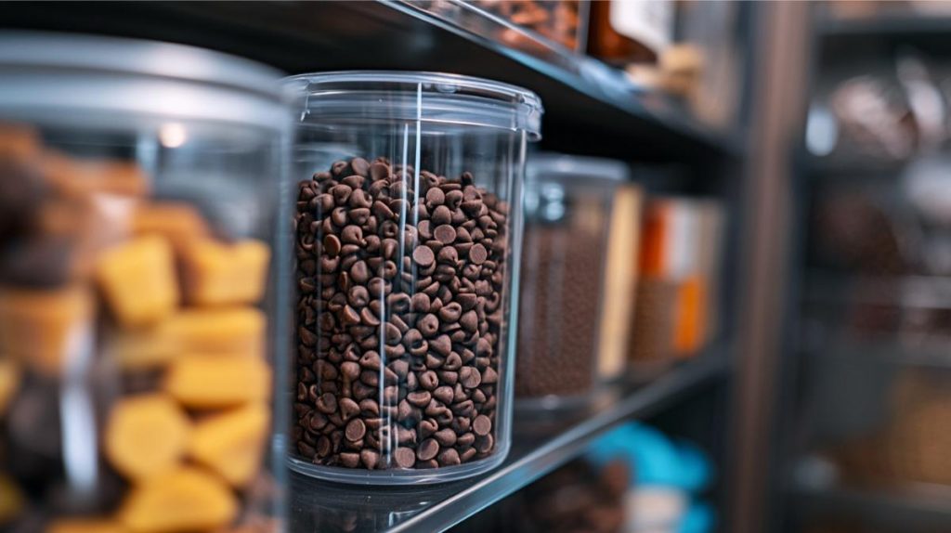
Operator: Which object is bigger overall: the container lid at pixel x=417, y=98 or the clear plastic container at pixel x=407, y=272?
Robot: The clear plastic container
Operator: width of the clear plastic container at pixel x=407, y=272?
Robot: 9.5 cm
Operator: The clear plastic container at pixel x=407, y=272 — depth?
Robot: 57.9 cm
